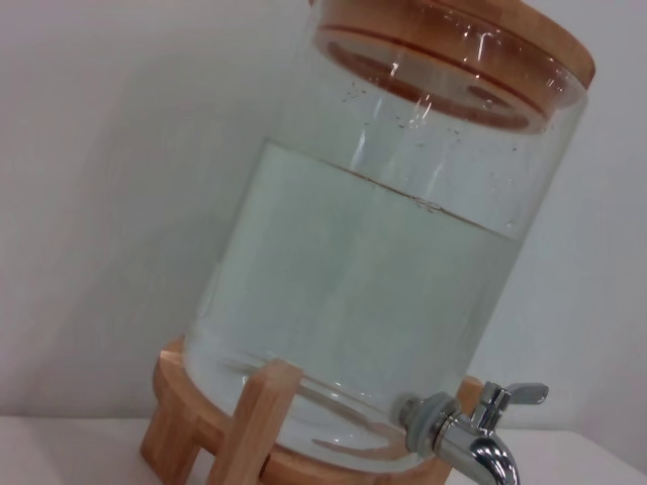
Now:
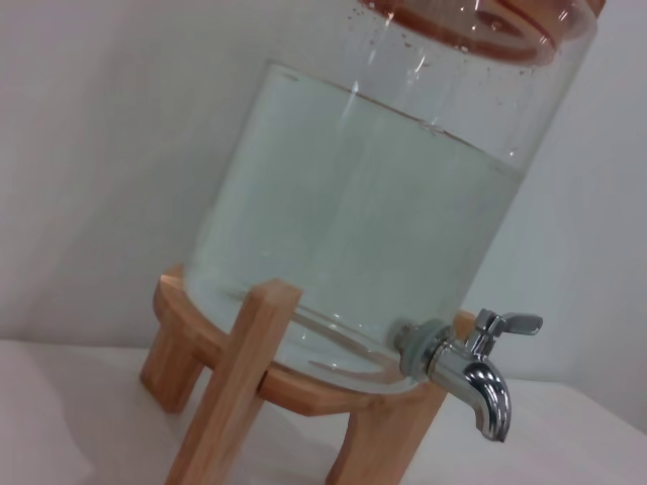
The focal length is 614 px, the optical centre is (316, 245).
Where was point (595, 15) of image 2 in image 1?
[585, 88]
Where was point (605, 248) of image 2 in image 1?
[606, 293]
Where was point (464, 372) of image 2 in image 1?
[471, 448]
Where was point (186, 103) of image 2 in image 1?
[184, 172]
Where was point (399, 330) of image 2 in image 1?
[404, 405]
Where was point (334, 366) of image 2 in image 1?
[337, 443]
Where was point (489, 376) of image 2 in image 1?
[496, 452]
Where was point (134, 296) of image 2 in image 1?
[134, 364]
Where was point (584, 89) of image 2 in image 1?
[578, 140]
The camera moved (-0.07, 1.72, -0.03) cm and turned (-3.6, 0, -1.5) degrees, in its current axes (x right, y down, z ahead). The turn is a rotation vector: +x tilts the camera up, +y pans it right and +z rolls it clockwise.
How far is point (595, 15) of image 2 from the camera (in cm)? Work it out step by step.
Match in image 1: (585, 88)
Lens distortion: small
Corrected for the turn = (585, 88) rotated by (3.6, 0, 1.5) degrees = (594, 53)
Disparity in y = 53 - 15 = 38 px
Pixels from centre = 53 - 245 = -192 px
Depth = (focal length * move down - pixels from centre * move ahead) / disparity = (614 * 1.72 - (-192) * (-0.03)) / 38 = (1056.08 - 5.76) / 38 = 1050.32 / 38 = 27.6 cm
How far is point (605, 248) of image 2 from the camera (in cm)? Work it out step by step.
Match in image 1: (606, 293)
Lens distortion: small
Corrected for the turn = (606, 293) rotated by (3.6, 0, 1.5) degrees = (604, 262)
Disparity in y = 262 - 248 = 14 px
Pixels from centre = 262 - 245 = 17 px
Depth = (focal length * move down - pixels from centre * move ahead) / disparity = (614 * 1.72 - 17 * (-0.03)) / 14 = (1056.08 - (-0.51)) / 14 = 1056.59 / 14 = 75.5 cm
